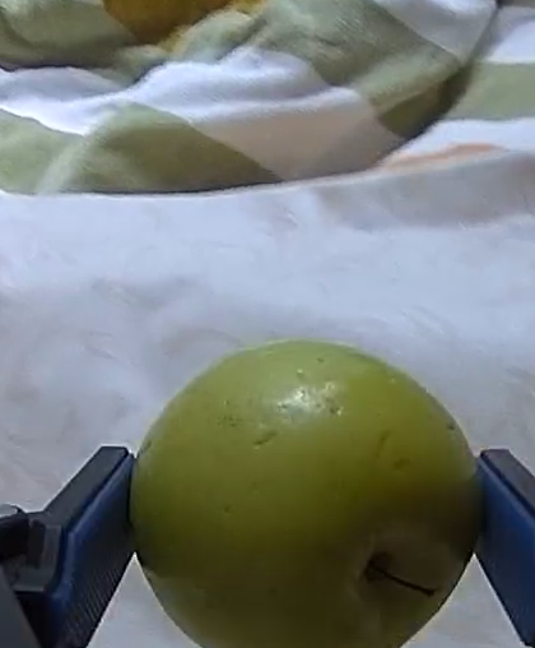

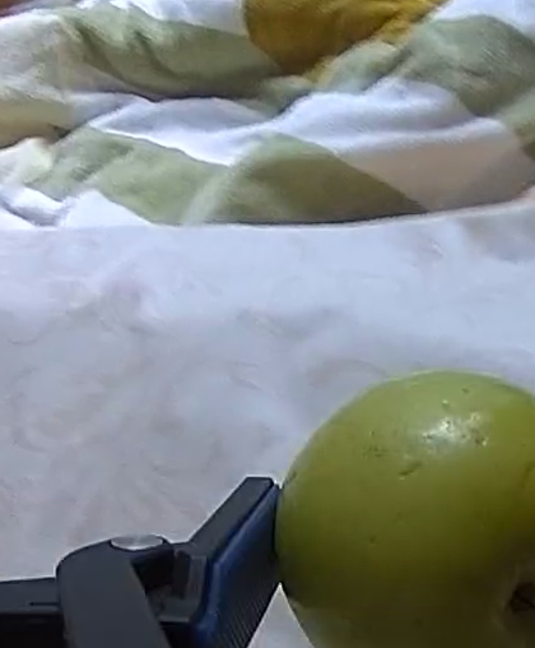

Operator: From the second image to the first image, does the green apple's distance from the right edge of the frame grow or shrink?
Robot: Grow
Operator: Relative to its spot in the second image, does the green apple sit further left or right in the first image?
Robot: Left
